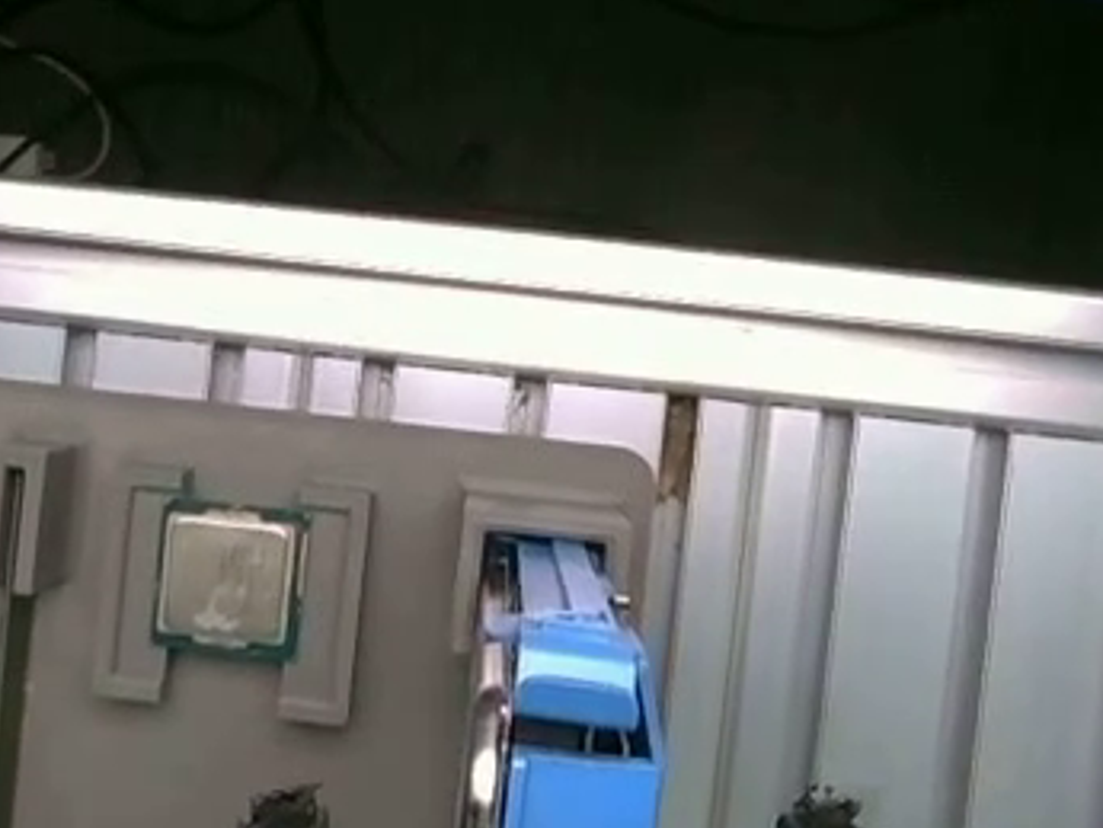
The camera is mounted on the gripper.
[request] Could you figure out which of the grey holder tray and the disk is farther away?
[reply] The grey holder tray
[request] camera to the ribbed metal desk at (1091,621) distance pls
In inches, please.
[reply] 13 inches
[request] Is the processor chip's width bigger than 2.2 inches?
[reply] No
